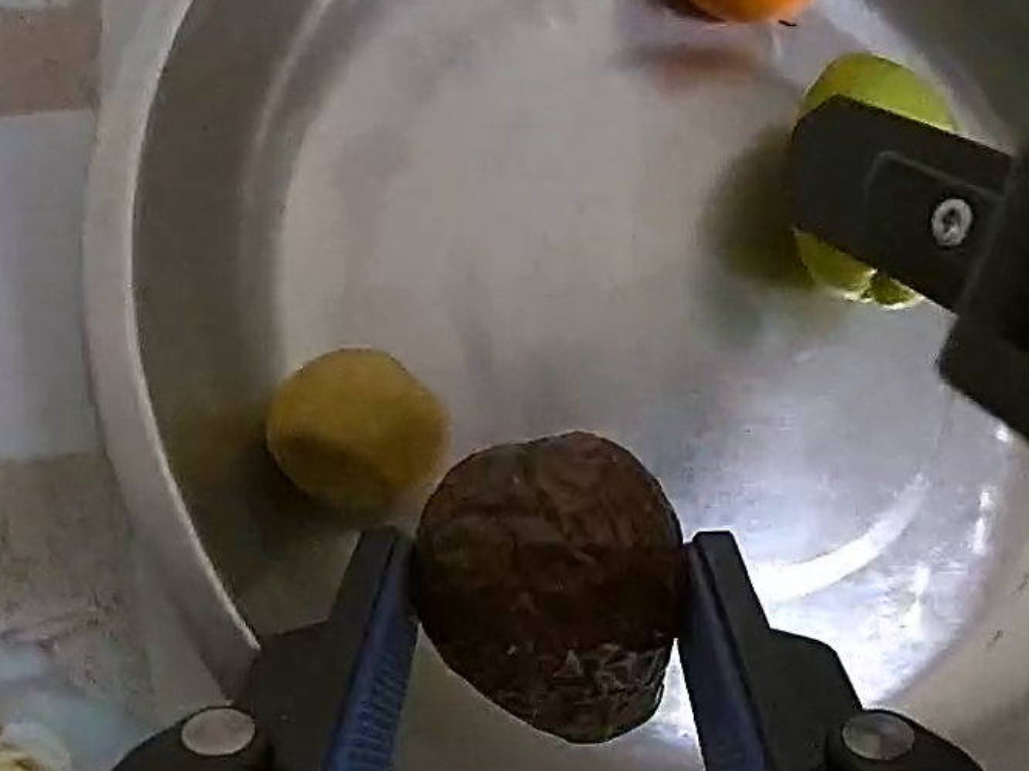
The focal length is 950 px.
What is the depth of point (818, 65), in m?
0.212
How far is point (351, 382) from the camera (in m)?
0.136
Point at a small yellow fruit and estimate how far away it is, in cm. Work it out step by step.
Pixel: (351, 427)
Opposite edges: (298, 486), (409, 374)
Span in pixels = √((409 − 298)² + (486 − 374)²) = 158 px
True span ≈ 2.3 cm
Depth = focal length × true span ÷ span in pixels = 950 × 2.3 ÷ 158 = 13.8 cm
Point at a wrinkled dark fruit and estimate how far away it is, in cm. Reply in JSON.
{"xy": [549, 544], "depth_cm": 10.6}
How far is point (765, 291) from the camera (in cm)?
18.7
